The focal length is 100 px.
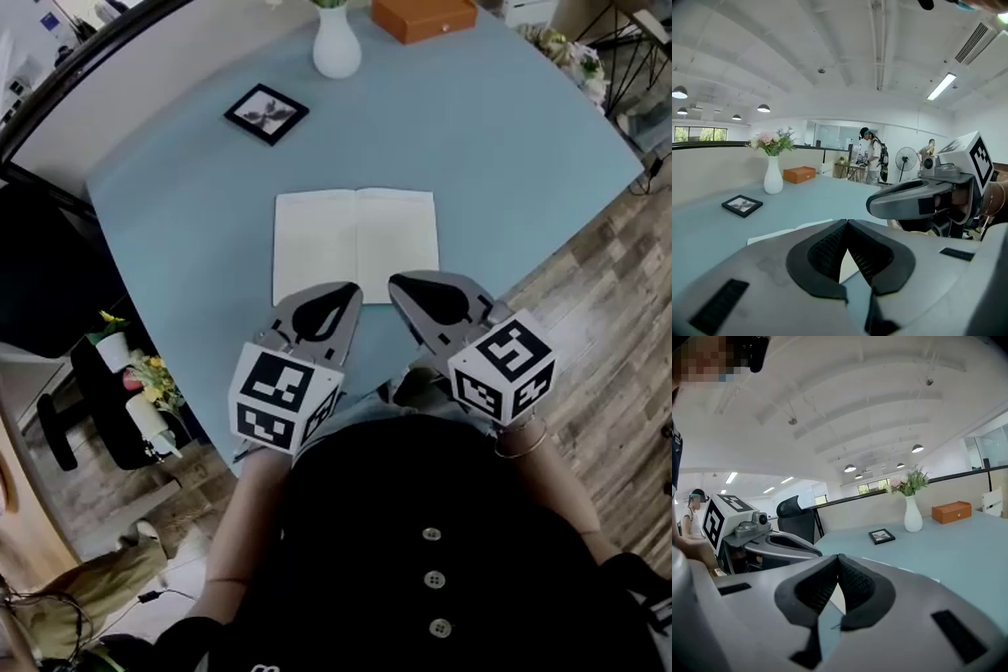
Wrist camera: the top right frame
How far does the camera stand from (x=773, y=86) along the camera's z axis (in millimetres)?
3222

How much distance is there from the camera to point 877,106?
323.4cm

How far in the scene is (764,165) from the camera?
0.65 meters

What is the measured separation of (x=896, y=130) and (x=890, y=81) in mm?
1692

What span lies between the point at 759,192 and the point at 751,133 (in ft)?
22.25

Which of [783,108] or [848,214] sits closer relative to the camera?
[848,214]

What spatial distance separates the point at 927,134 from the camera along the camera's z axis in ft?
9.49

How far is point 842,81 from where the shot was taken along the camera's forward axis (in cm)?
315.2

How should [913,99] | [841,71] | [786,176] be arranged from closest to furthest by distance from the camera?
[786,176], [841,71], [913,99]

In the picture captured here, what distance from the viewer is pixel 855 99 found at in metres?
3.40

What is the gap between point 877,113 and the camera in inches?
128.74

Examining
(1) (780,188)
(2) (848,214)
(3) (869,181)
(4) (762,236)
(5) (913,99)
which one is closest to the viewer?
(4) (762,236)

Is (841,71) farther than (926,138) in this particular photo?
No

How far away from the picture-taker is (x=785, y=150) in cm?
82.1

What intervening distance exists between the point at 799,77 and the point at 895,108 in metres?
3.62

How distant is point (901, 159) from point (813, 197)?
11.191ft

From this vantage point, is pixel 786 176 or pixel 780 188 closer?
pixel 780 188

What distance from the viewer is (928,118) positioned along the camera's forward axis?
278.1 centimetres

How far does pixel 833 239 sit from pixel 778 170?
55.9 centimetres

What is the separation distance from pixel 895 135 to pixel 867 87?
2088 millimetres

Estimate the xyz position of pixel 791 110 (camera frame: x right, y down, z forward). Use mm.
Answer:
(-2152, -2531, 4075)

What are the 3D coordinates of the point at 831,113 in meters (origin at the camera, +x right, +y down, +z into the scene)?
(-0.325, -2.072, 3.695)

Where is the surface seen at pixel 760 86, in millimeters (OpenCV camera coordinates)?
(-3174, -3215, 2989)
